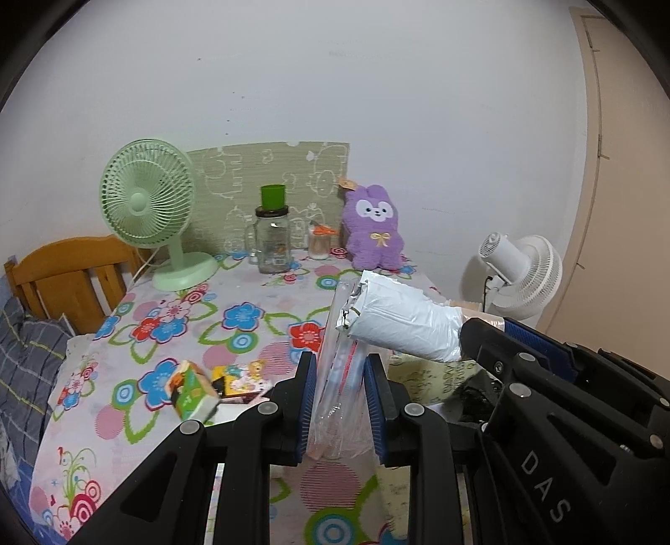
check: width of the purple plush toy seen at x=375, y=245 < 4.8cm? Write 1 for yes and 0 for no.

0

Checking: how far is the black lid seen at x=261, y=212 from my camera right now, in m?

0.477m.

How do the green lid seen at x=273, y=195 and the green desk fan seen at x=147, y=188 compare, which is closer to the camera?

The green desk fan.

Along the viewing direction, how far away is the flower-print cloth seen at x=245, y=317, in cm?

41.3cm.

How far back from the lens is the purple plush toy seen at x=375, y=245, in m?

0.551m.

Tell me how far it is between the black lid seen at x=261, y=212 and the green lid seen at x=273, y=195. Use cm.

4.0cm.

